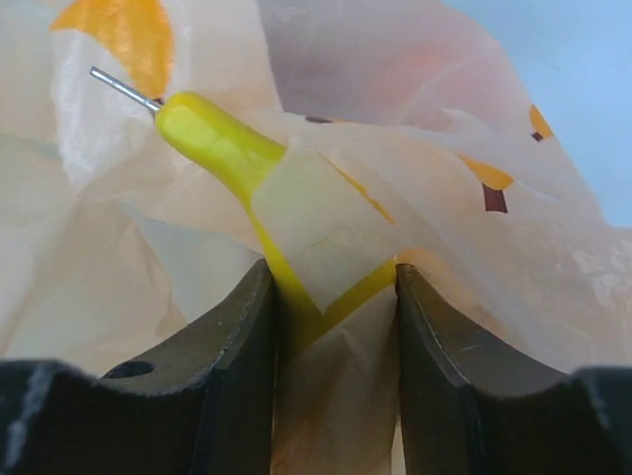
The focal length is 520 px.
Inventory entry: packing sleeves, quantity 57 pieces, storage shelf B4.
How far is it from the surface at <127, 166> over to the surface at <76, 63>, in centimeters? I'd say 3.3 centimeters.
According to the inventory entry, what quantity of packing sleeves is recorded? 57 pieces
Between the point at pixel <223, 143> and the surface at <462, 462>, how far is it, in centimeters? 9.2 centimeters
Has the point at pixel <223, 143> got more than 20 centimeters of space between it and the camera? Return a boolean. False
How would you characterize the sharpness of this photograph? The image is somewhat soft, with little fine detail.
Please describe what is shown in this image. A dark two-jawed gripper is positioned around a yellow-green object with a thin metal rod at its tip, which is partly covered by crumpled translucent plastic with orange and dark markings.
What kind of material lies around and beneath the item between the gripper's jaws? Crumpled, translucent pale plastic
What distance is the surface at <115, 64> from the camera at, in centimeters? Roughly 14.9 centimeters.
